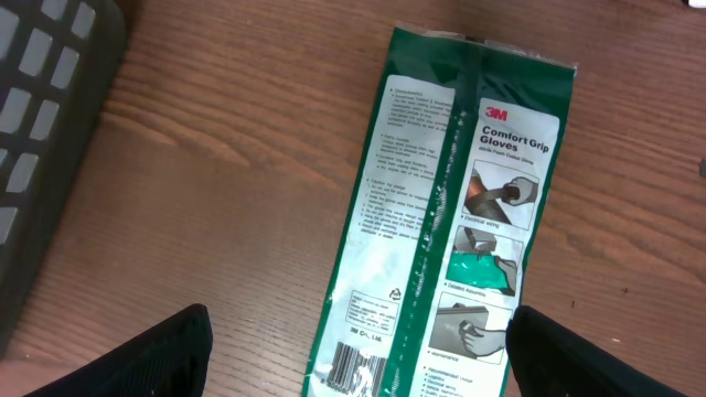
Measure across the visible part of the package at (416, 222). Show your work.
Actual span ≈ 12.9 cm
Edges: (350, 207), (529, 249)
Apparent span = sqrt((529 - 350)^2 + (249 - 207)^2) = 184 px
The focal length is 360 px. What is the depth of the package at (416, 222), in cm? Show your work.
Distance from the camera = focal length * actual span / apparent span = 360 * 12.9 / 184 = 25.2 cm
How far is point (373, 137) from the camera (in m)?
0.26
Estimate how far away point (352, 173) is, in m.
0.27
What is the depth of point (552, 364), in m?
0.07
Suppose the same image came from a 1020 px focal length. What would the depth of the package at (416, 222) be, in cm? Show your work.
Distance from the camera = focal length * actual span / apparent span = 1020 * 12.9 / 184 = 71.5 cm
